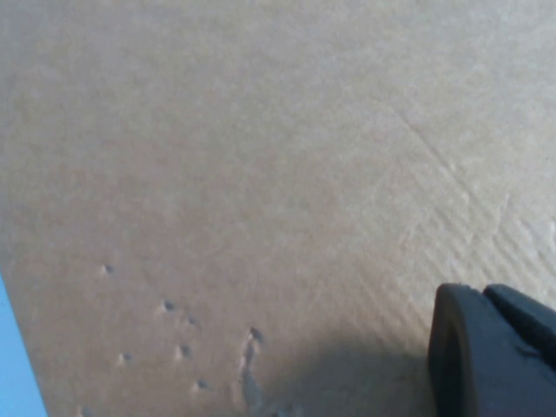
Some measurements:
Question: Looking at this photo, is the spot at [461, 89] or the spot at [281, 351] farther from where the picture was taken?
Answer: I'd go with the spot at [461, 89].

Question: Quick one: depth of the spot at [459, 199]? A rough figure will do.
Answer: I'd say 151mm.

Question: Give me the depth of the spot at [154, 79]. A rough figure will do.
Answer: That's 164mm.

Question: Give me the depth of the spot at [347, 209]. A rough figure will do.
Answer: Maybe 145mm.

